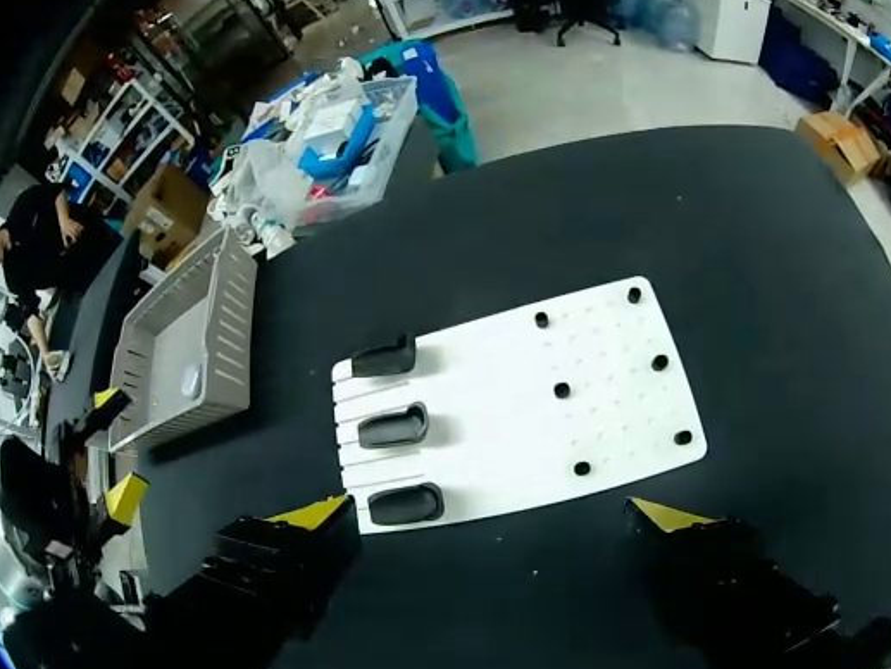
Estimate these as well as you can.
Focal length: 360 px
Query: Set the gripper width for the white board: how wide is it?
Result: Approximately 159mm
